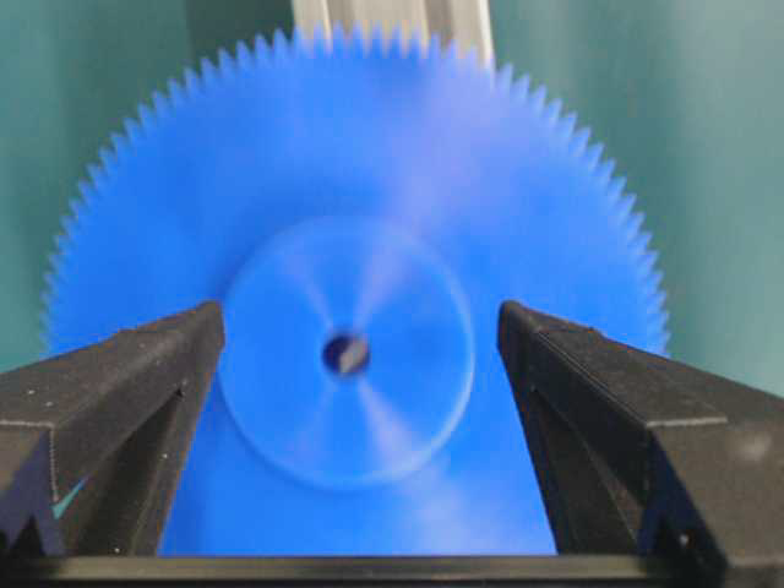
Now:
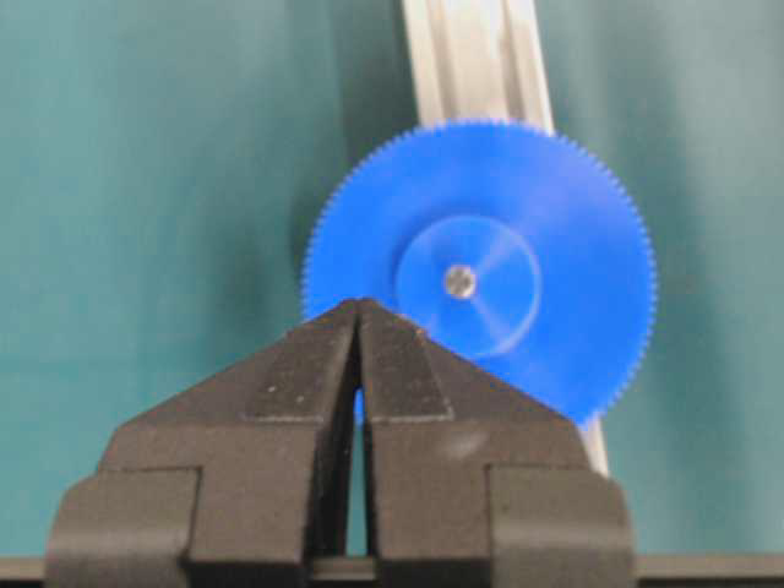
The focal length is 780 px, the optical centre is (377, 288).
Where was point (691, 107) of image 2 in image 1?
[685, 84]
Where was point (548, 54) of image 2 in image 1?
out of view
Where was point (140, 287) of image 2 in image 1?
out of view
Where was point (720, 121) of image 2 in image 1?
[724, 108]
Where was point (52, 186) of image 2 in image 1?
out of view
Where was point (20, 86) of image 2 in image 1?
out of view
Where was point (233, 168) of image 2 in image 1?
[43, 146]
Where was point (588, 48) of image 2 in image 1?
out of view
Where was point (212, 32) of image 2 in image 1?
out of view
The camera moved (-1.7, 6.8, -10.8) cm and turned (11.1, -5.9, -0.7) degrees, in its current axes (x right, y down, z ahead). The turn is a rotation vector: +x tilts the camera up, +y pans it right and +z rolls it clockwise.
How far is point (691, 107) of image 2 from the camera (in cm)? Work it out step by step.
Same point in image 1: (685, 84)
Lens distortion: small
With the camera's turn undone = (685, 84) rotated by (-11.1, 5.9, 0.7) degrees = (772, 238)
Shift in y = 238 - 107 = 131 px
Pixels from centre = 238 - 288 = -50 px
Depth = (focal length · move down - pixels from centre · move ahead) / shift = (780 · 6.8 - (-50) · (-10.8)) / 131 = (5304 - 540) / 131 = 4764 / 131 = 36.4 cm
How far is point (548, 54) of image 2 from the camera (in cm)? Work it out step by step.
Same point in image 1: out of view, so can't triangulate
Depth ≈ 38.1 cm
